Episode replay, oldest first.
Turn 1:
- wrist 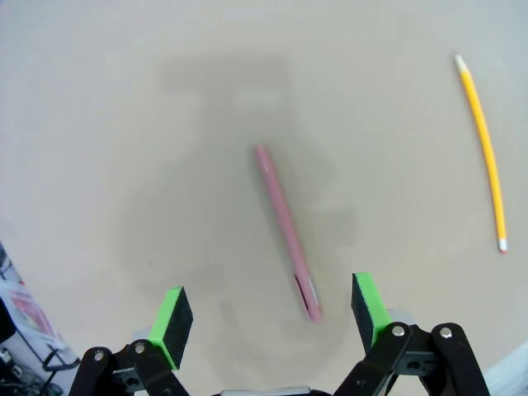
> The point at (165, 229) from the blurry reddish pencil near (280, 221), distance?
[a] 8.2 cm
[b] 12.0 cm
a
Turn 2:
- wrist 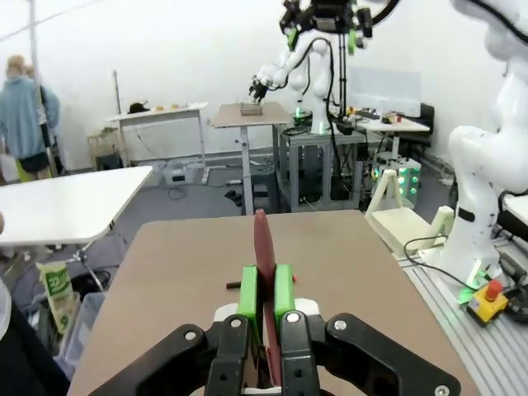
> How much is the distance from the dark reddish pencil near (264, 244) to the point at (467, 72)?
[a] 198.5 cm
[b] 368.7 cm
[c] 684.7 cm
b
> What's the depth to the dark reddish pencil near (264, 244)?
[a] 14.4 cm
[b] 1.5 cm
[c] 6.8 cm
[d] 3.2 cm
a
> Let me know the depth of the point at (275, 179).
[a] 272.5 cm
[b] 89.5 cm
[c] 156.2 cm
a
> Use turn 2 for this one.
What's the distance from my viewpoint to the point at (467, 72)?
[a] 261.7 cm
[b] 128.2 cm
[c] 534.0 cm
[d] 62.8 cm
a
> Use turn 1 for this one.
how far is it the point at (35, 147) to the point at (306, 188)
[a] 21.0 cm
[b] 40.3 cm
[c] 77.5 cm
a
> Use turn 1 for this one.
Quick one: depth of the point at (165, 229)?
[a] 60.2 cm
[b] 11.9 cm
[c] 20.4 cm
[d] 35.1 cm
c
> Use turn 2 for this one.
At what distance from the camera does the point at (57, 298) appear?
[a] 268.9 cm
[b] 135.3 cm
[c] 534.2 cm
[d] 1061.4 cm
b
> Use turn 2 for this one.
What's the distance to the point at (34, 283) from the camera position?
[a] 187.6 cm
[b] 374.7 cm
a
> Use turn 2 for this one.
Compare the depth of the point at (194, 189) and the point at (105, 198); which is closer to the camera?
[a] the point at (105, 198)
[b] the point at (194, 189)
a
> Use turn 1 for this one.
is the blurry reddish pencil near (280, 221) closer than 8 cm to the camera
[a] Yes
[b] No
b
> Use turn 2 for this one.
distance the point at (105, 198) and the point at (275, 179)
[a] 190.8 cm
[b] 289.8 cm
a
